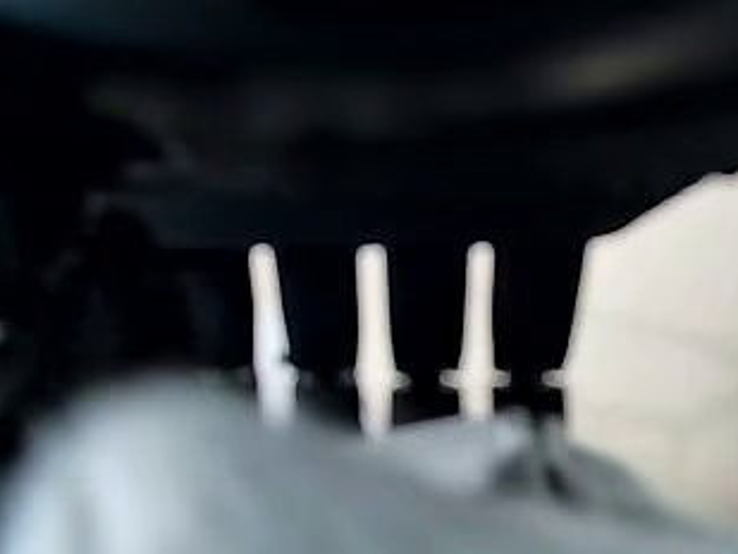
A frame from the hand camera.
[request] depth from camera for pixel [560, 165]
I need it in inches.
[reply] roughly 2.6 in
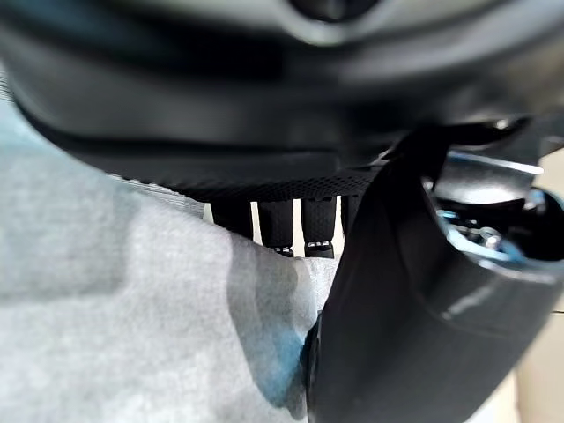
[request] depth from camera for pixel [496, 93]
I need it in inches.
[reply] roughly 1.8 in
